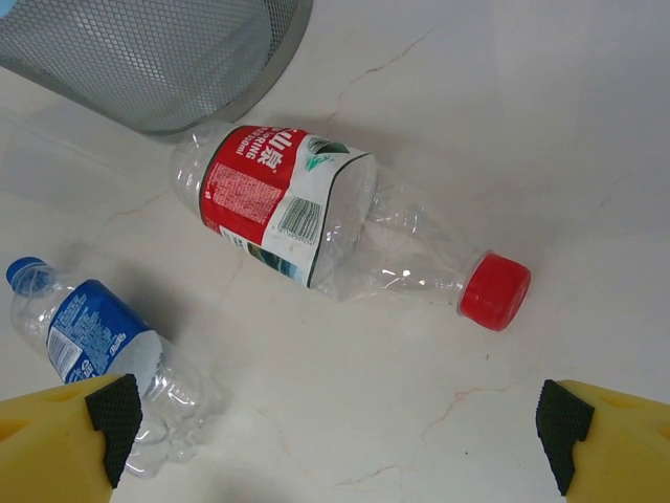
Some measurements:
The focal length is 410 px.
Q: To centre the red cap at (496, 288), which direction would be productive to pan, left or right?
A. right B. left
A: A. right
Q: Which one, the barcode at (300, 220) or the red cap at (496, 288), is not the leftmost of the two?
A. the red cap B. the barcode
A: A. the red cap
